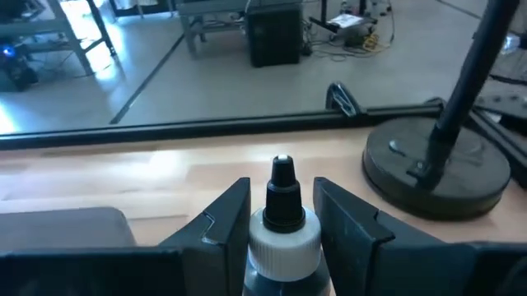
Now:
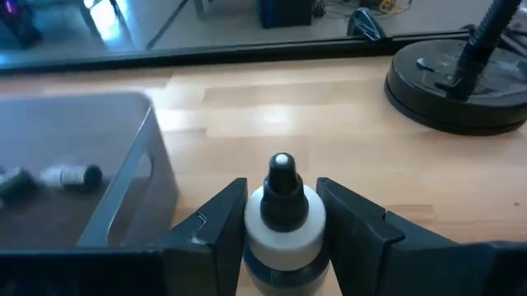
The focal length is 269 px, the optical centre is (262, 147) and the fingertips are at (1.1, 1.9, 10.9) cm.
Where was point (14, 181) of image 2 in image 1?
out of view
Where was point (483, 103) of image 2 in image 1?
[451, 193]
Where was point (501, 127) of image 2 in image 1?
[470, 214]
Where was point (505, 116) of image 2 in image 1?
[473, 205]
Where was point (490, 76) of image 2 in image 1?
[457, 162]
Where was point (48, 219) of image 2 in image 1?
out of view
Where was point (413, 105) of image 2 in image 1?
[388, 190]
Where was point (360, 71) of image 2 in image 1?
[340, 145]
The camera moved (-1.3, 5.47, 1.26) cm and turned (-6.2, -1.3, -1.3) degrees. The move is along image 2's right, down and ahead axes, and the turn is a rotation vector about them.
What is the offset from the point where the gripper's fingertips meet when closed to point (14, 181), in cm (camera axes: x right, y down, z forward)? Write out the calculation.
Match in image 1: out of view, so can't triangulate
Depth by eye ~ 21.6 cm
Right of the camera ~ -20.2 cm
Down from the camera ~ 2.8 cm
Offset = (right, down, depth) - fingertips = (-20.2, 2.8, 21.6) - (1.1, 1.9, 10.9) = (-21.3, 0.9, 10.7) cm
Between the fingers? no
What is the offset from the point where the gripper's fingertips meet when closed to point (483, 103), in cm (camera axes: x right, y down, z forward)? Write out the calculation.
Match in image 1: (451, 193)
Lens distortion: small
Corrected for the turn = (451, 193) rotated by (6.2, 1.3, 1.3) degrees = (457, 168)
Parallax in y = 168 - 103 = 65 px
Pixels from centre = 168 - 147 = 21 px
Depth = (focal length * move down - pixels from centre * move ahead) / parallax = (269 * 5.47 - 21 * 1.26) / 65 = (1471.43 - 26.46) / 65 = 1444.97 / 65 = 22.2 cm
Right of the camera ~ 18.5 cm
Down from the camera ~ -3.7 cm
Offset = (right, down, depth) - fingertips = (18.5, -3.7, 22.2) - (1.1, 1.9, 10.9) = (17.4, -5.6, 11.3) cm
Between the fingers? no
